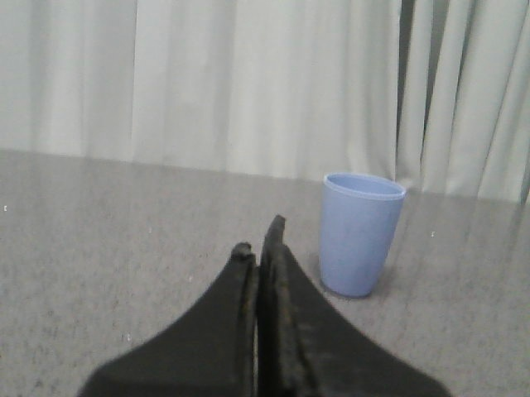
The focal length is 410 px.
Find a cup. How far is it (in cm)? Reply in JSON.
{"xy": [361, 204], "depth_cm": 36.5}
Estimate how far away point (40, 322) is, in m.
0.31
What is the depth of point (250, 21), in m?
0.73
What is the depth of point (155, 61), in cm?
74.6
